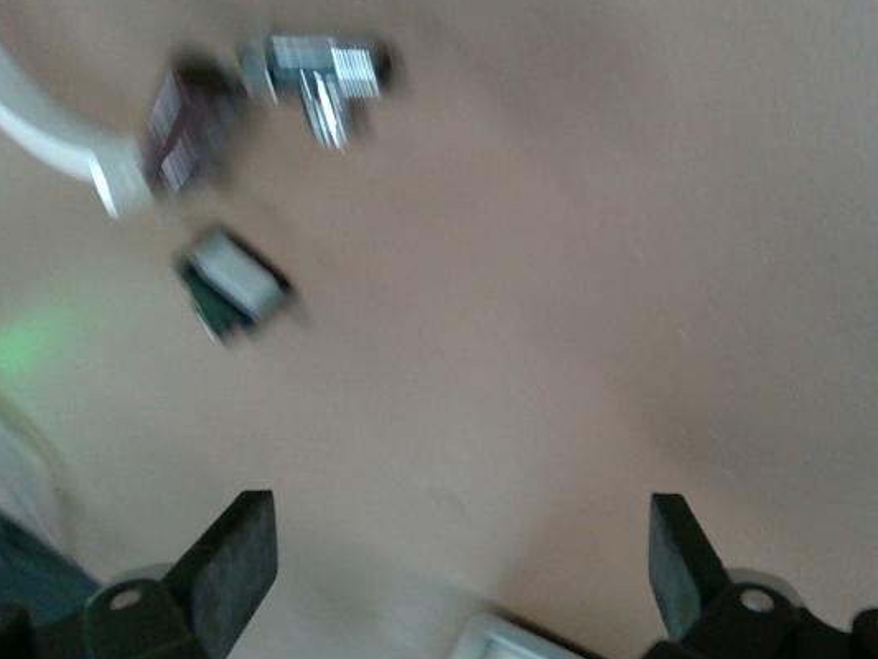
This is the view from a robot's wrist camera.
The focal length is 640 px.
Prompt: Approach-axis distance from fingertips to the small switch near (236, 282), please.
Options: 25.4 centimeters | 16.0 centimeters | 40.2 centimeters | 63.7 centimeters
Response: 16.0 centimeters

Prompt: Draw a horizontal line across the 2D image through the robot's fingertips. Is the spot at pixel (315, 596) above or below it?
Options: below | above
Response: below

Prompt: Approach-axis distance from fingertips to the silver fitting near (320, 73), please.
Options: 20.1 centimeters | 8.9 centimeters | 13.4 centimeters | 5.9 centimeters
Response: 8.9 centimeters

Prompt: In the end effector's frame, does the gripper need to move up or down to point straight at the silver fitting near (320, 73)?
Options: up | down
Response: up

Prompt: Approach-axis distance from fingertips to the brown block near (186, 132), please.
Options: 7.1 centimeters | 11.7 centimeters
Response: 11.7 centimeters

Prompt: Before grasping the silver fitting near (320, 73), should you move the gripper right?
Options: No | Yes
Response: No

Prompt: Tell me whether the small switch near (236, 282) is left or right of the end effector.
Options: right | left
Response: left

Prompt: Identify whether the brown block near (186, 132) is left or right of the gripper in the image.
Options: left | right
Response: left

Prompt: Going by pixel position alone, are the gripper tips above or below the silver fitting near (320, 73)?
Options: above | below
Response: below

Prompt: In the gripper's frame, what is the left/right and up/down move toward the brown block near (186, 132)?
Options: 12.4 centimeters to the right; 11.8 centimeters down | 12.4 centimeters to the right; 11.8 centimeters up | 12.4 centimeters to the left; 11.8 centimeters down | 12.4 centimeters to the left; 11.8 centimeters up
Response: 12.4 centimeters to the left; 11.8 centimeters up

